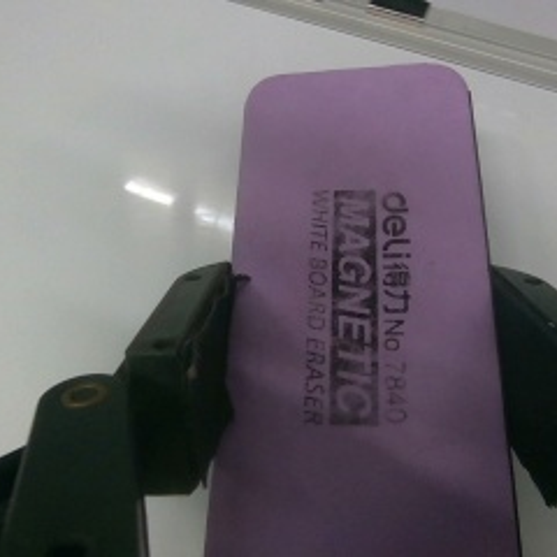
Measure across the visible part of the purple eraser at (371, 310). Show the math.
True size ~ 4.3 cm
Edge pixels: (235, 310), (490, 310)
Apparent size = 490 - 235 = 255 px
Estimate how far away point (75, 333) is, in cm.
12.9
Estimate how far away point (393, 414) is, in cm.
7.9
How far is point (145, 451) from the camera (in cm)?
7.3
